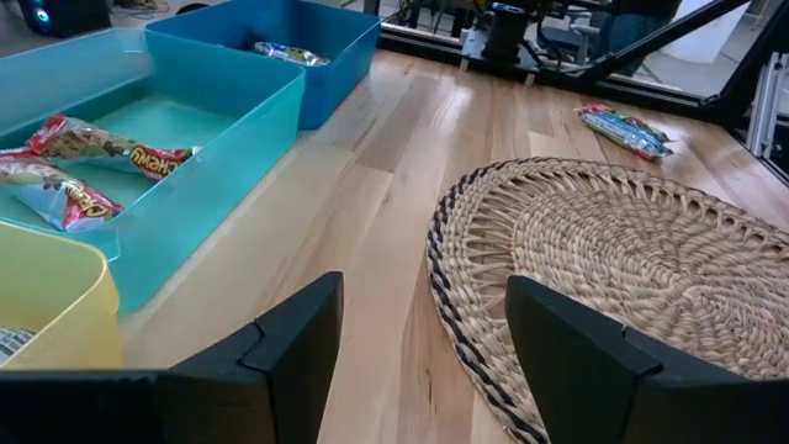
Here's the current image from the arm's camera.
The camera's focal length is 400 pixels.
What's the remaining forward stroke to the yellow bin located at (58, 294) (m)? 0.056 m
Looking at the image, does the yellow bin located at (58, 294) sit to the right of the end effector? nope
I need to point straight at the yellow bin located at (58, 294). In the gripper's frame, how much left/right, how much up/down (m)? left by 0.160 m, down by 0.033 m
